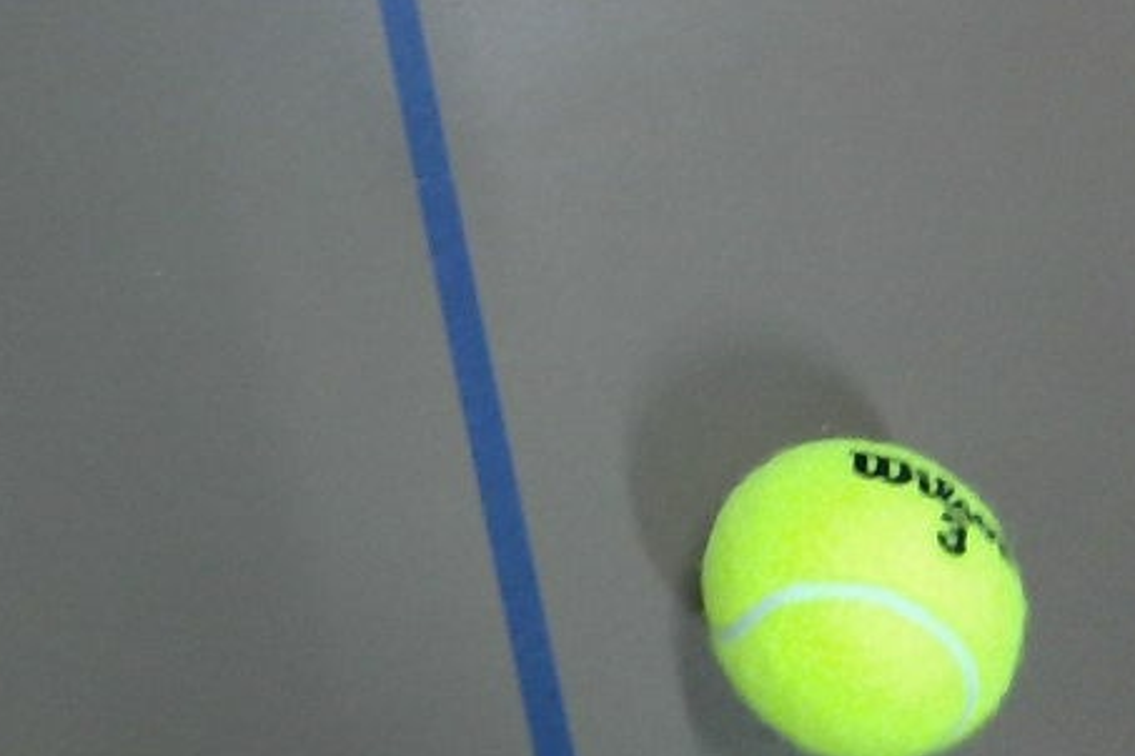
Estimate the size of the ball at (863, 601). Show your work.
Actual span ≈ 7.2 cm
Endpoints: (754, 711), (974, 492)
Apparent span = √((974 - 754)² + (711 - 492)²) = 310 px
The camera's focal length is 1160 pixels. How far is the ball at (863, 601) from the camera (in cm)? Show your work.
Depth = focal length × actual span / apparent span = 1160 × 7.2 / 310 = 26.9 cm
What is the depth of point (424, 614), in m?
0.308
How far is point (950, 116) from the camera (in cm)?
32.8
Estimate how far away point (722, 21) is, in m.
0.330
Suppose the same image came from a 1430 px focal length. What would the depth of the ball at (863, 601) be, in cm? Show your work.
Depth = focal length × actual span / apparent span = 1430 × 7.2 / 310 = 33.2 cm
